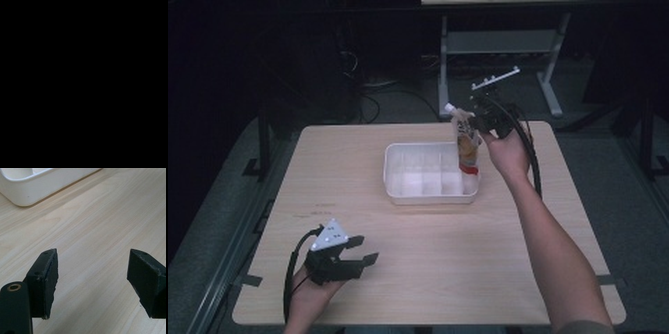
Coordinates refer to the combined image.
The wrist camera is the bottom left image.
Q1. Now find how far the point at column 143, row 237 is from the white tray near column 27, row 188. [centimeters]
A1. about 17.4 centimeters

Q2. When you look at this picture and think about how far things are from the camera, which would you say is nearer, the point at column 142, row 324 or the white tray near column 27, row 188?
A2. the point at column 142, row 324

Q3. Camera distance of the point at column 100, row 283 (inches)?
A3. about 6.7 inches

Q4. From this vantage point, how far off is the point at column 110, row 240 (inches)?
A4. about 8.2 inches

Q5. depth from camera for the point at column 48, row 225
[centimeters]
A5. about 21.5 centimeters

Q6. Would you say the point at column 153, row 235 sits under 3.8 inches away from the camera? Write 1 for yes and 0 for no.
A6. 0

